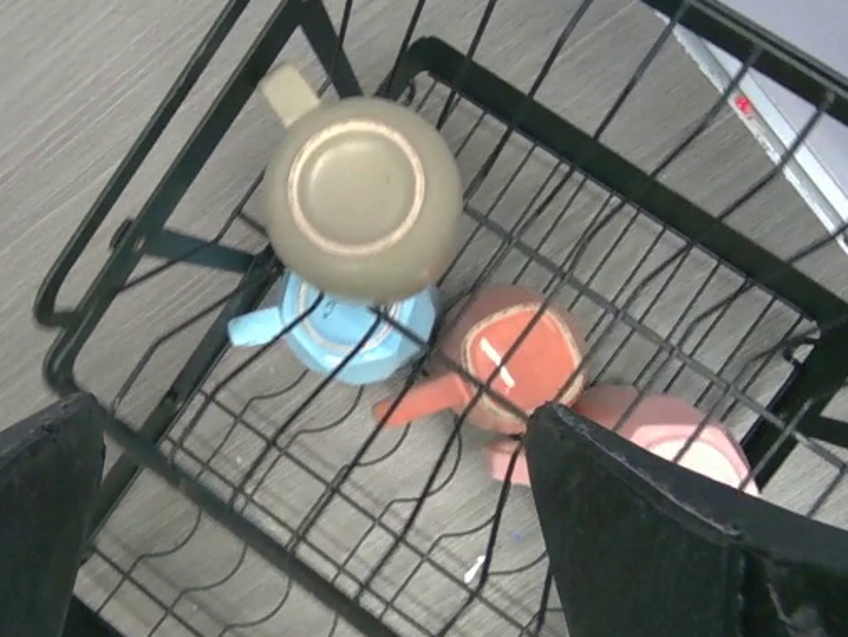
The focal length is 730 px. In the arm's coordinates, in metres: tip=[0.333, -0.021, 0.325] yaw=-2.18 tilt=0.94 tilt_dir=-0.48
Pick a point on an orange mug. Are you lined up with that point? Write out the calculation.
Orange mug: pixel (510, 337)
Spot straight below the gripper: (401, 386)
Offset right in the picture ≈ 0.055 m
Offset up in the picture ≈ 0.024 m
Picture right, in the arm's axes = (cos(yaw), sin(yaw)) = (cos(-2.18), sin(-2.18)) = (-0.572, -0.820)
Picture up, in the arm's axes = (-sin(yaw), cos(yaw)) = (0.820, -0.572)
Move = offset right × picture right + offset up × picture up = 0.055 × (-0.572, -0.820) + 0.024 × (0.820, -0.572) = (-0.012, -0.059) m
New position = tip + move = (0.333, -0.021) + (-0.012, -0.059) = (0.321, -0.080) m
Distance to move = √((-0.012)² + (-0.059)²) = 0.060 m
Lined up (within 0.02 m)? 0.060 ≥ 0.02, so no
